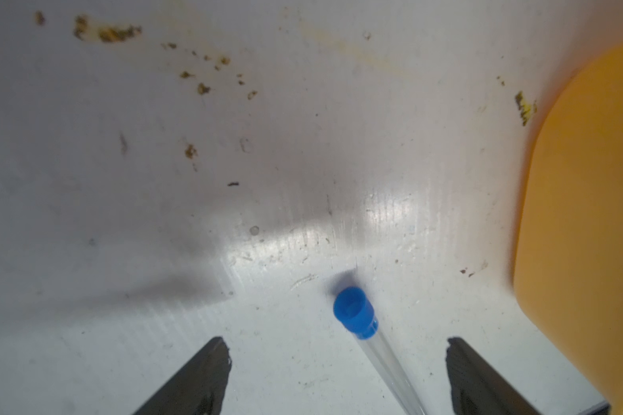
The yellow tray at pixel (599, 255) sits 104 millimeters from the camera.
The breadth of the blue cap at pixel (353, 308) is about 15 millimeters.
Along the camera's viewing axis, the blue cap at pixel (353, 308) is 120 millimeters out.
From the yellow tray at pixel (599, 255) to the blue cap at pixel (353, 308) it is 99 millimeters.
